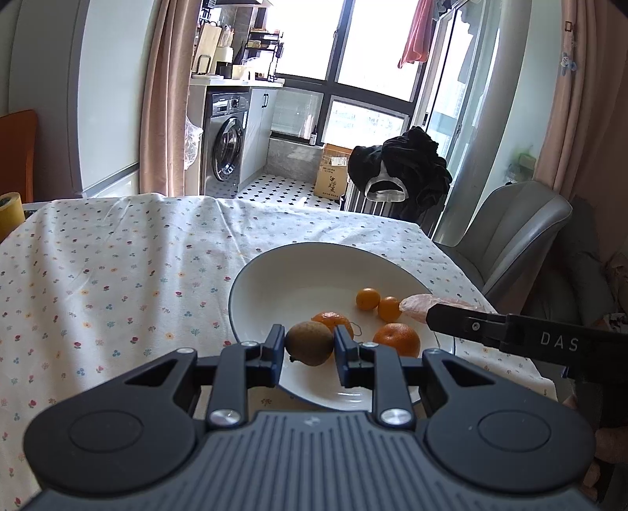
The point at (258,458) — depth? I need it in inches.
1.8 in
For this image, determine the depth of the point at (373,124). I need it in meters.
2.416 m
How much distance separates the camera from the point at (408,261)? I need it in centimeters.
39.5 cm
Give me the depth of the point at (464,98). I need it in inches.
45.0 in
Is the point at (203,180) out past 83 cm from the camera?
yes
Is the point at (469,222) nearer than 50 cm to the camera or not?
no
